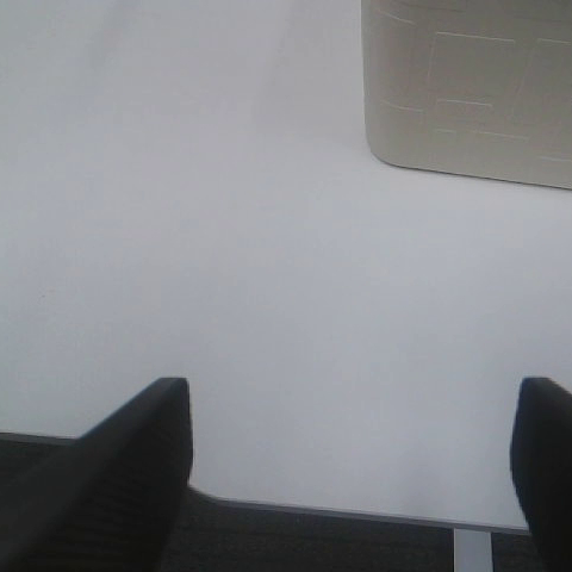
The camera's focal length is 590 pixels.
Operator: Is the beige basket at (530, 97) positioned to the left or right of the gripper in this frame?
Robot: right
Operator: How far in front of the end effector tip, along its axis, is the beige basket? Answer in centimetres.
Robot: around 25 cm
